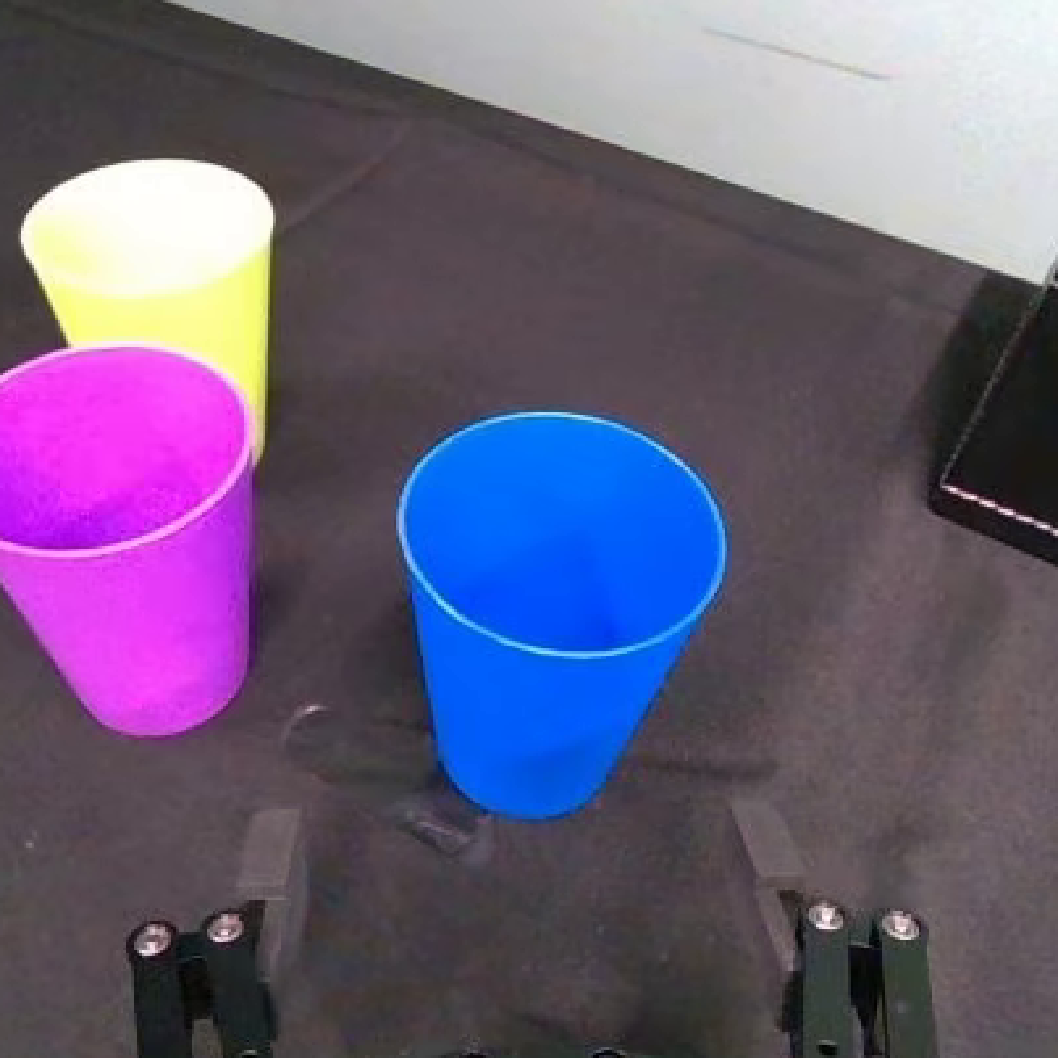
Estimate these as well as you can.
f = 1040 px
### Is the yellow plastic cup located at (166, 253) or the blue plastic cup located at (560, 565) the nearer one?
blue plastic cup

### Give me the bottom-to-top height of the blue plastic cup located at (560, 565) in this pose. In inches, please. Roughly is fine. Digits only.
3

